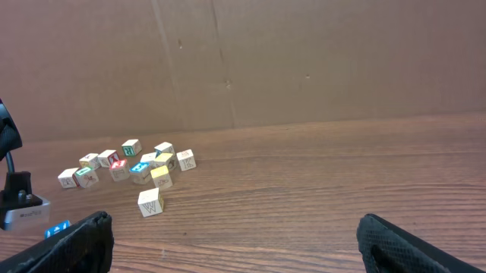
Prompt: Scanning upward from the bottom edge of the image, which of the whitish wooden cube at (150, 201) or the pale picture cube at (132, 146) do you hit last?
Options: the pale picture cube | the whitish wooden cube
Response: the pale picture cube

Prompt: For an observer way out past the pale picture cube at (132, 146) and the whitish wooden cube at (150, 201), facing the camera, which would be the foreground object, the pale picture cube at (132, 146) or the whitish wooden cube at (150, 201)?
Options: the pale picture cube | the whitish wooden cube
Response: the pale picture cube

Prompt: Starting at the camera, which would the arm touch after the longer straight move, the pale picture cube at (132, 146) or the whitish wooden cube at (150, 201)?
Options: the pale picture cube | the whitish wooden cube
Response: the pale picture cube

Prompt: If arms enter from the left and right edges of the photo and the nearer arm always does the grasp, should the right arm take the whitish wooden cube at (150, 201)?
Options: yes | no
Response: no

